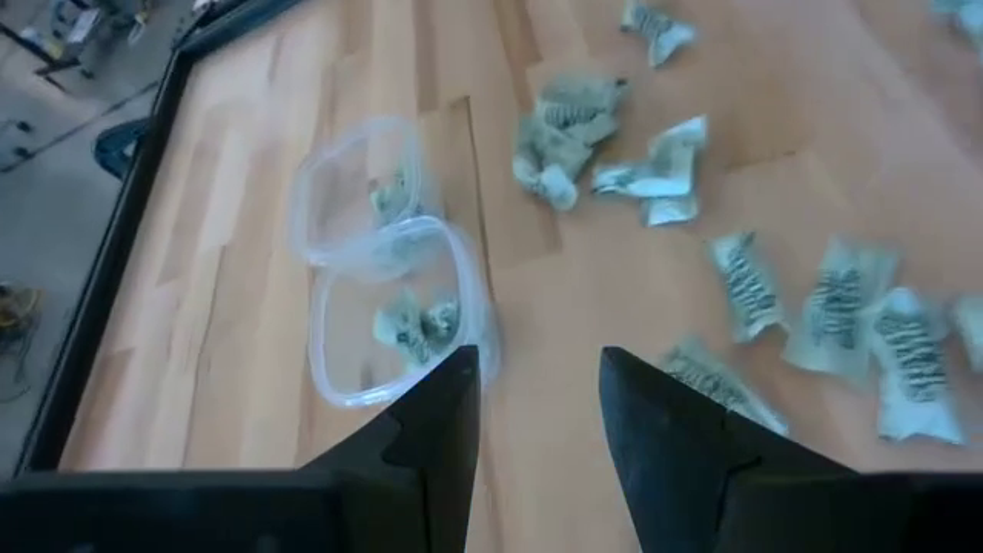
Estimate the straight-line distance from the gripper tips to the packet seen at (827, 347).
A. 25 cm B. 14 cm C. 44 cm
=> B.
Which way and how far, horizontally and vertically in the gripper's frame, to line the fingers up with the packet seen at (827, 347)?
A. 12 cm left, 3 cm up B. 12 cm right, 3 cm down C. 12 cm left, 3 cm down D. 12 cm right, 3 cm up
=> B.
